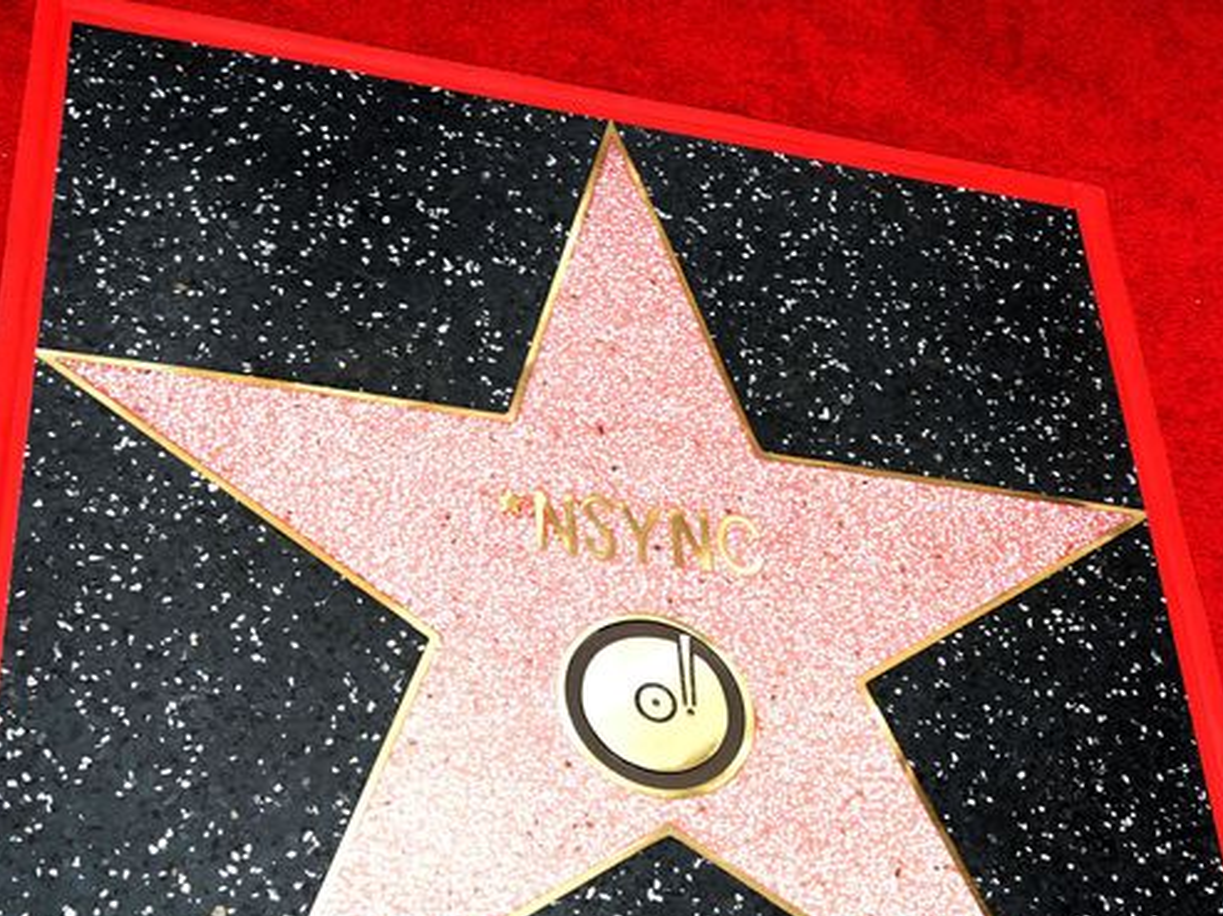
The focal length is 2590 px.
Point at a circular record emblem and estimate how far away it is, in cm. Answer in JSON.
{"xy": [656, 706], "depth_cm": 167.5}
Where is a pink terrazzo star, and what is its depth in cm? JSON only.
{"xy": [532, 604], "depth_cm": 168.8}
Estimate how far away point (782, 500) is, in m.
1.785
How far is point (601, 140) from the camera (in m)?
1.905
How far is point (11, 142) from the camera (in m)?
1.781
